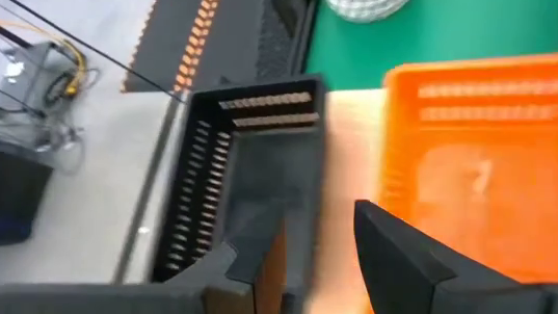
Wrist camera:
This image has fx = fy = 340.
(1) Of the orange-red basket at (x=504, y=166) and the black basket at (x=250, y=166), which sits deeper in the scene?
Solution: Farther: the black basket
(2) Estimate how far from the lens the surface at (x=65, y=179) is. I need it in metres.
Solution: Roughly 1.992 m from the viewpoint.
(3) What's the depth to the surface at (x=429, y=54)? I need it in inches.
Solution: Close to 16.2 in.
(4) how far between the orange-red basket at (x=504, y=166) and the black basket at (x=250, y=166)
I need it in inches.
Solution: 7.3 in or so.
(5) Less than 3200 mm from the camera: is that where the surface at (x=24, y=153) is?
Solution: yes
